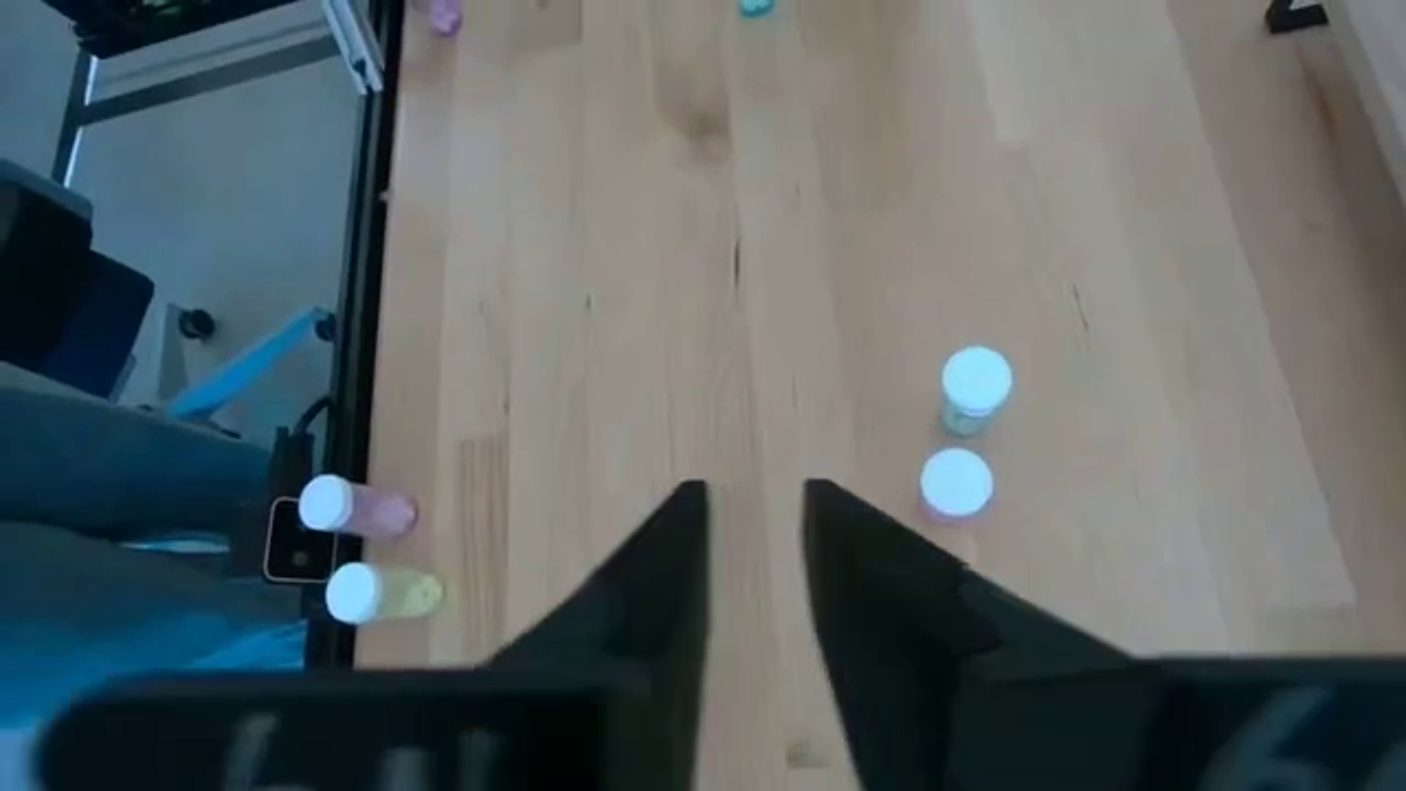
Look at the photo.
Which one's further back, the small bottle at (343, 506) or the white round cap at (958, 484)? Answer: The small bottle, by depth.
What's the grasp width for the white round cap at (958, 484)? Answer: That'd be about 2.6cm.
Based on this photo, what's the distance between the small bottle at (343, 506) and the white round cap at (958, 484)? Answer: Roughly 28.8cm in a straight line.
